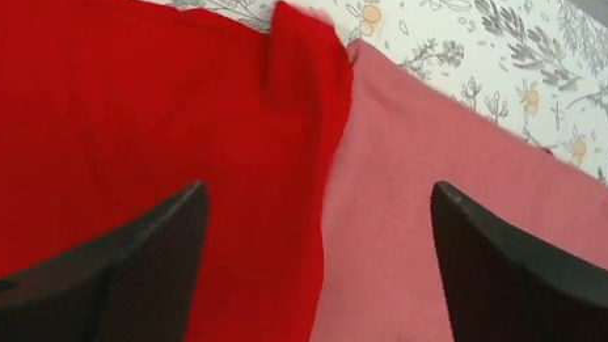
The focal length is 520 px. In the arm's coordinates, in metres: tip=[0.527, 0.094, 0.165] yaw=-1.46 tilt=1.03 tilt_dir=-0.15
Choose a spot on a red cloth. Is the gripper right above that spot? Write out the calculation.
Red cloth: pixel (67, 102)
Spot straight below the gripper: (226, 188)
Gap right in the picture ≈ -0.078 m
Gap up in the picture ≈ 0.042 m
Picture right, in the arm's axes = (cos(yaw), sin(yaw)) = (cos(-1.46), sin(-1.46)) = (0.111, -0.994)
Picture up, in the arm's axes = (-sin(yaw), cos(yaw)) = (0.994, 0.111)
Move = gap right × picture right + gap up × picture up = -0.078 × (0.111, -0.994) + 0.042 × (0.994, 0.111) = (0.033, 0.082) m
Target = tip + move = (0.527, 0.094) + (0.033, 0.082) = (0.560, 0.176) m
Length of the move = √(0.033² + 0.082²) = 0.088 m
Lined up (within 0.02 m)? 0.088 ≥ 0.02, so no
